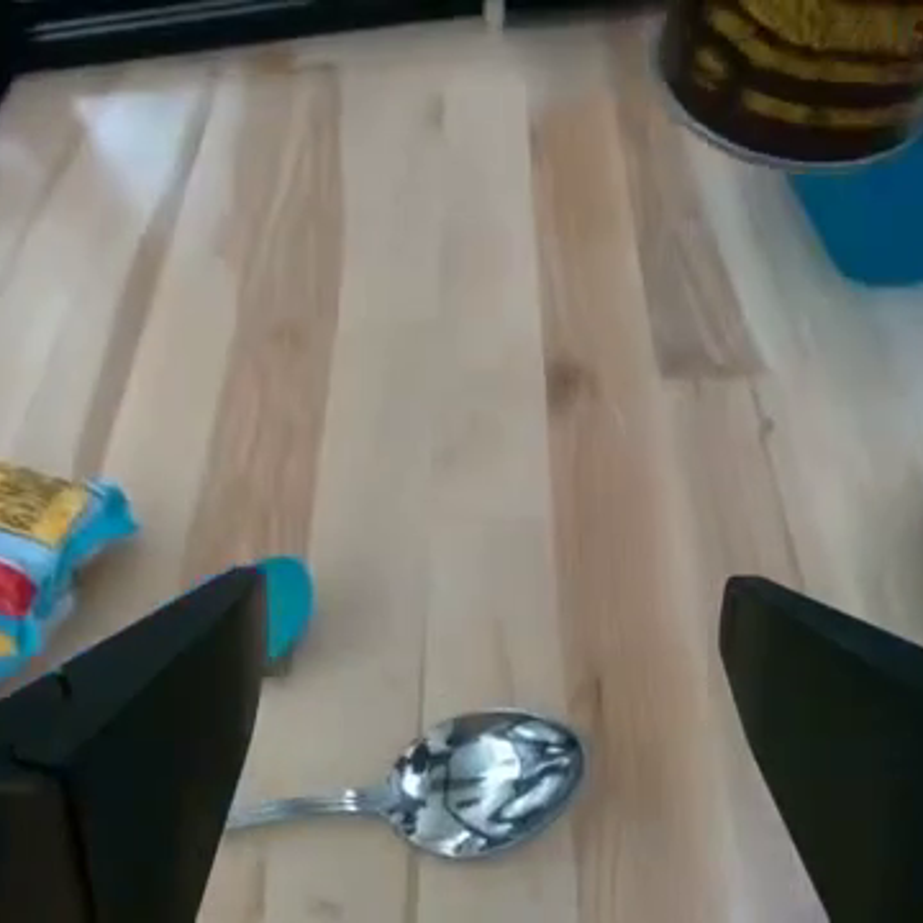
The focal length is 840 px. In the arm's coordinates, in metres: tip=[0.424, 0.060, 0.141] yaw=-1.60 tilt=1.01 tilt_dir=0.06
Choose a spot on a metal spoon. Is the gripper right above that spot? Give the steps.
Metal spoon: pixel (473, 775)
Where the gripper would land: (540, 858)
Offset right in the image ≈ -0.015 m
Offset up in the image ≈ 0.017 m
Image right, in the arm's axes = (cos(yaw), sin(yaw)) = (cos(-1.60), sin(-1.60)) = (-0.029, -1.000)
Image up, in the arm's axes = (-sin(yaw), cos(yaw)) = (1.000, -0.029)
Move = offset right × image right + offset up × image up = -0.015 × (-0.029, -1.000) + 0.017 × (1.000, -0.029) = (0.017, 0.015) m
Goal = tip + move = (0.424, 0.060) + (0.017, 0.015) = (0.441, 0.075) m
Distance to move = √(0.017² + 0.015²) = 0.023 m
Lined up (within 0.02 m)? 0.023 ≥ 0.02, so no
